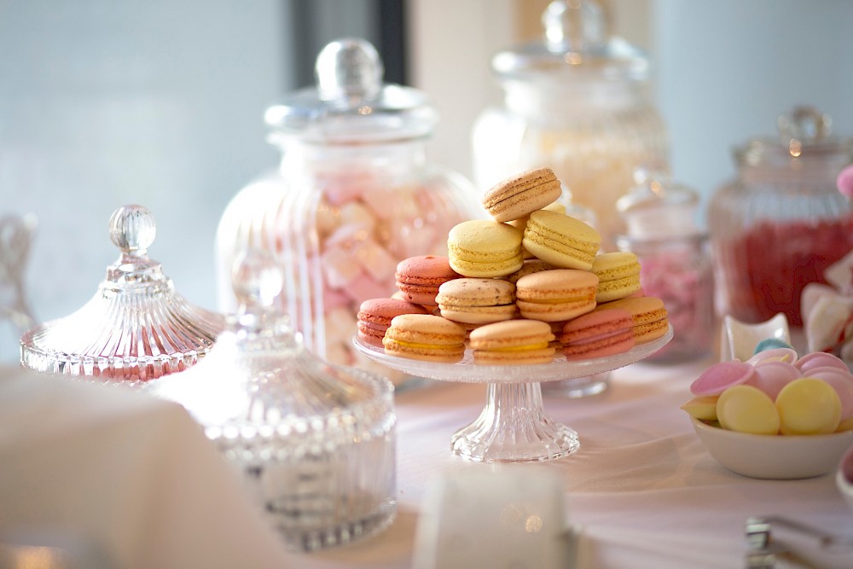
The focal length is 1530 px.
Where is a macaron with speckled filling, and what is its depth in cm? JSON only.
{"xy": [556, 294], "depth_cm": 82.0}
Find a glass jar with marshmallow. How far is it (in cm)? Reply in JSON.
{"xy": [345, 197], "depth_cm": 103.6}
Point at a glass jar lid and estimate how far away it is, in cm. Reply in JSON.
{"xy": [270, 372], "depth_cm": 76.0}
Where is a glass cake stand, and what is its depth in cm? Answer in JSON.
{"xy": [513, 400], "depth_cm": 89.1}
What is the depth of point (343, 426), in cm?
74.2
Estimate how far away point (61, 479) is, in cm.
70.4
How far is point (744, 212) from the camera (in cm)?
116.5
